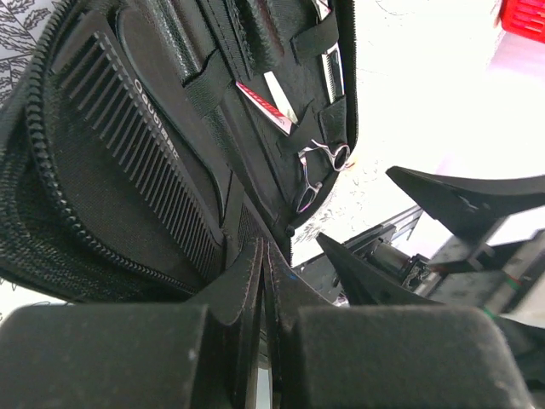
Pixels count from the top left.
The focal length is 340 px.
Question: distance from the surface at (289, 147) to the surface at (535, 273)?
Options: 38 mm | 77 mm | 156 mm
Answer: 156 mm

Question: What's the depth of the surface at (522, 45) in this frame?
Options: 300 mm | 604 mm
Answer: 604 mm

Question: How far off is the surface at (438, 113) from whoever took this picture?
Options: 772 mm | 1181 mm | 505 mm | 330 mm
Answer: 505 mm

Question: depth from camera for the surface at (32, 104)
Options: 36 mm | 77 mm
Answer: 77 mm

